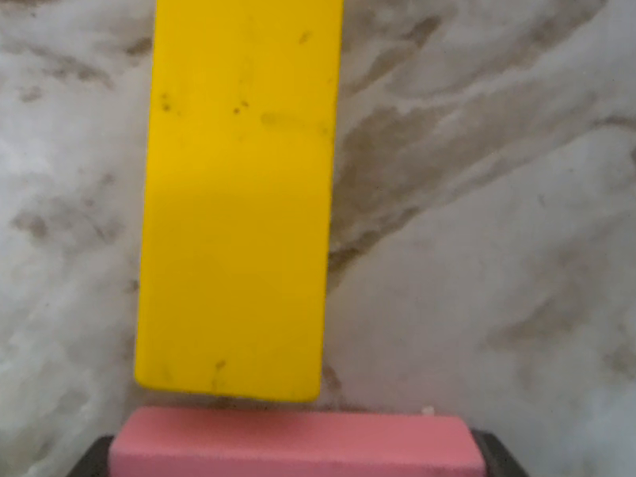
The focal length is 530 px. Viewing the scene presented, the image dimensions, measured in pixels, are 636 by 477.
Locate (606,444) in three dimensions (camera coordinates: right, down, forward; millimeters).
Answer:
(52, 34, 105)

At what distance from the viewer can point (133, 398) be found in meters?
0.103

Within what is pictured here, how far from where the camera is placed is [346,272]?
10.0cm

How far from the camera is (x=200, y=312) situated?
0.086m

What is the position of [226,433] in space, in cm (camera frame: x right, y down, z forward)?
(-1.5, 2.8, 9.0)

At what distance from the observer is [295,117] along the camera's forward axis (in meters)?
0.082

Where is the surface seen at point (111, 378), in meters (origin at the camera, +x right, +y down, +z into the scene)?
(-0.039, 0.024, 0.103)

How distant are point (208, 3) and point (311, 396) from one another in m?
0.060

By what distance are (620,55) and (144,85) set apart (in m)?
0.087

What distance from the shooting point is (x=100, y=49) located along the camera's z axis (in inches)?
3.70

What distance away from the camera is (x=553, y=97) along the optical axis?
0.314 ft

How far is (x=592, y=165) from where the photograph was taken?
9.8 centimetres

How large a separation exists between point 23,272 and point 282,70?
0.061m

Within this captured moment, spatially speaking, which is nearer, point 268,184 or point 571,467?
point 268,184

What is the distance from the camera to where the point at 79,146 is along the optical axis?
0.097m

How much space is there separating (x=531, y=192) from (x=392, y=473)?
0.166 ft

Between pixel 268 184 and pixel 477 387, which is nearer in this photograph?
pixel 268 184

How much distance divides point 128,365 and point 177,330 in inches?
0.89

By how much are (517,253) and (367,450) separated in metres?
0.042

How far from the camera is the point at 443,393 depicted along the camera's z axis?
0.104 meters
